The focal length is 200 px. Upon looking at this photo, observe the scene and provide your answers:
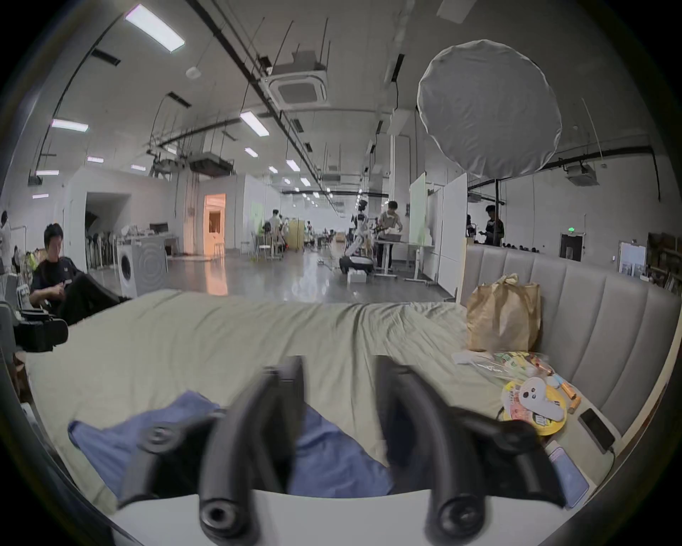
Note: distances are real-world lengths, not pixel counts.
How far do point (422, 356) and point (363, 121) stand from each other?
7.02m

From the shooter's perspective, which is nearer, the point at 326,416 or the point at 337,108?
the point at 326,416

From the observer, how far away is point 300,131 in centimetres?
595.8

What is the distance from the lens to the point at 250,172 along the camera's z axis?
6.67 meters

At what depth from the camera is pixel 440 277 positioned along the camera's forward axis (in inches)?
127.63

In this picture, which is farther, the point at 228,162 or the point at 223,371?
the point at 228,162

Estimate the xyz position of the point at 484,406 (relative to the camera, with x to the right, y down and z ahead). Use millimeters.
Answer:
(337, 314, 327)

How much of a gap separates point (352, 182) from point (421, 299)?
6.13 m

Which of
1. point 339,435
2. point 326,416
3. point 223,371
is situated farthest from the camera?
point 223,371

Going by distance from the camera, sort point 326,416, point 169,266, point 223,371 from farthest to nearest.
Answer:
point 169,266 > point 223,371 > point 326,416

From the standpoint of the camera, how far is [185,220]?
5.70 meters

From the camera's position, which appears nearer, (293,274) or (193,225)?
(293,274)

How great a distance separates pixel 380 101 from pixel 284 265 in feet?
17.07

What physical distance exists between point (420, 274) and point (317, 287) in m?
2.38

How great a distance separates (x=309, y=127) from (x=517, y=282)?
7.49m

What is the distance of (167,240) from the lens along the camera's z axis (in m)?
5.28

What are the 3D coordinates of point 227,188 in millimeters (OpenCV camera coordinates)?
(-4134, -3056, 6151)

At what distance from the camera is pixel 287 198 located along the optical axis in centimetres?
713.4

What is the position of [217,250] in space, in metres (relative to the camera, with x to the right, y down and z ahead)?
(-4.487, -0.817, 6.392)

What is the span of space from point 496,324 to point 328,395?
54.6 cm

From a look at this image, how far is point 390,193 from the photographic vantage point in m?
5.77

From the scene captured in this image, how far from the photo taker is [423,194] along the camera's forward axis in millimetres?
3605

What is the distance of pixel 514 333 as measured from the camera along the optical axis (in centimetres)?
45.8
